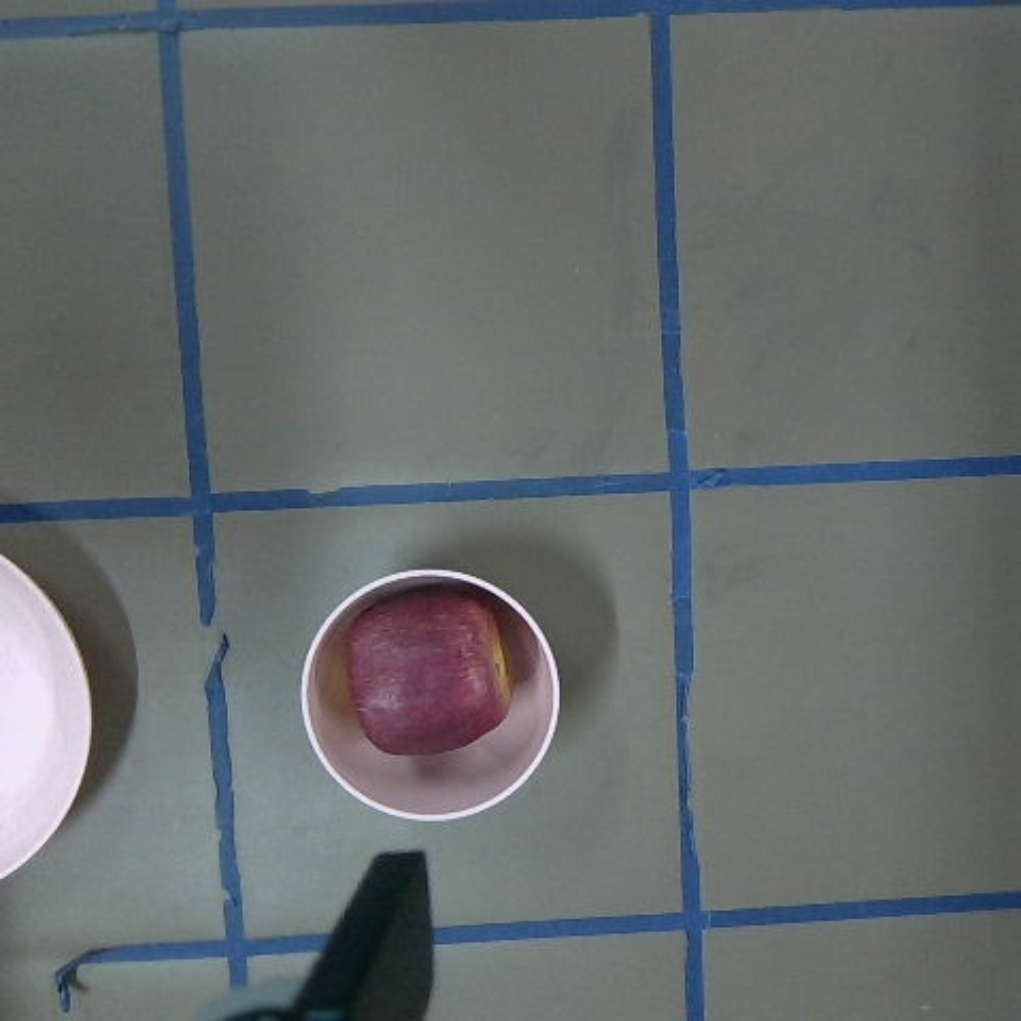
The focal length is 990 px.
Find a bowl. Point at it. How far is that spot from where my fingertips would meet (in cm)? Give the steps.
Where the fingertips would meet: at (724, 869), depth ~ 16.0 cm
Bowl: at (449, 785), depth ~ 48.4 cm
Forward = object depth - fingertip depth = 48.4 - 16.0 = 32.4 cm
Right of the fingertips ~ -11.0 cm
Down from the fingertips ~ 7.5 cm
Total distance = sqrt(forward**2 + right**2 + down**2) = sqrt(32.4**2 + (-11.0)**2 + 7.5**2) = 35.0 cm
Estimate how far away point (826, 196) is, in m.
0.501
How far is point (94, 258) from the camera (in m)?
0.489
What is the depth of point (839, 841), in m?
0.530
